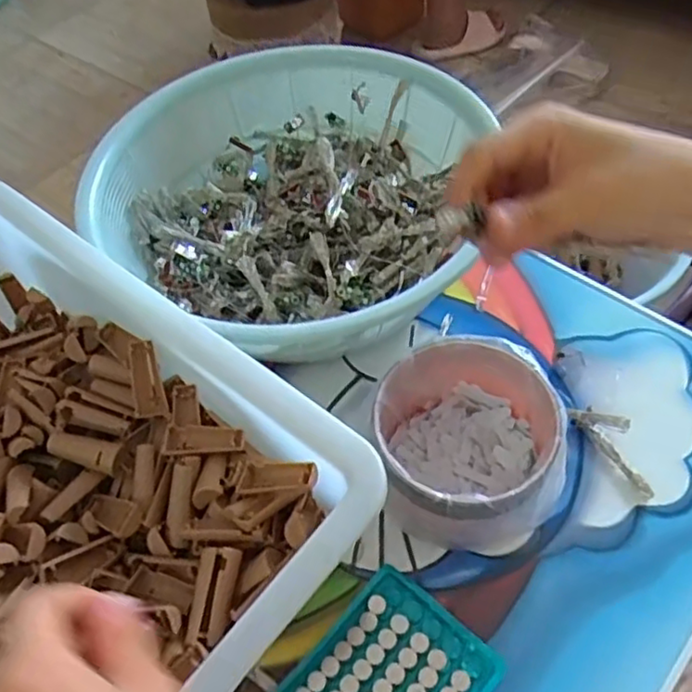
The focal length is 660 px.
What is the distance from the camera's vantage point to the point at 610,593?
42.0 centimetres

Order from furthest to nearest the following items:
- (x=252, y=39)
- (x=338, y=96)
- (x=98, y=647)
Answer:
(x=252, y=39) > (x=338, y=96) > (x=98, y=647)

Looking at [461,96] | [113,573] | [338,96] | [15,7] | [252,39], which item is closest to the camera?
[113,573]

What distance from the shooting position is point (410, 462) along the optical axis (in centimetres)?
46.4

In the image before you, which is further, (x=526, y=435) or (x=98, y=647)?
(x=526, y=435)

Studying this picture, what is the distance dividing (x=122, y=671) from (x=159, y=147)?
459 mm

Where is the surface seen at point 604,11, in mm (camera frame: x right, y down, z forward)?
(653, -846, 1659)

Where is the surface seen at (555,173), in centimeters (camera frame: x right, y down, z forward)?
(8.7, -7.1, 27.2)

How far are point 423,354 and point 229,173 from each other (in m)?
0.266

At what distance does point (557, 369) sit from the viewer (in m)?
0.507

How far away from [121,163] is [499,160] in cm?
37.3

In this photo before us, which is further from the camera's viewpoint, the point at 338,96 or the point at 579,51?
the point at 579,51

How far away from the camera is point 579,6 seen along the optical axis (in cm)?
167.2

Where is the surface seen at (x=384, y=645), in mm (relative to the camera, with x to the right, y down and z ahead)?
(23, 182, 400)

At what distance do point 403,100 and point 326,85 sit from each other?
75 millimetres

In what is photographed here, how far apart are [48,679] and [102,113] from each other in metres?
1.649

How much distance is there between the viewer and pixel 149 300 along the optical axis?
0.429 meters

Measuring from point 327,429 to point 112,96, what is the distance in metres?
1.574

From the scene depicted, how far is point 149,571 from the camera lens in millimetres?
386

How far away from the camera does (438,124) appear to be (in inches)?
22.58

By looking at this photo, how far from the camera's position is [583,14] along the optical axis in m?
1.693

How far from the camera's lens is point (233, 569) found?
1.159 feet

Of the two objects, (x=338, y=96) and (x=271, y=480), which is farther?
(x=338, y=96)
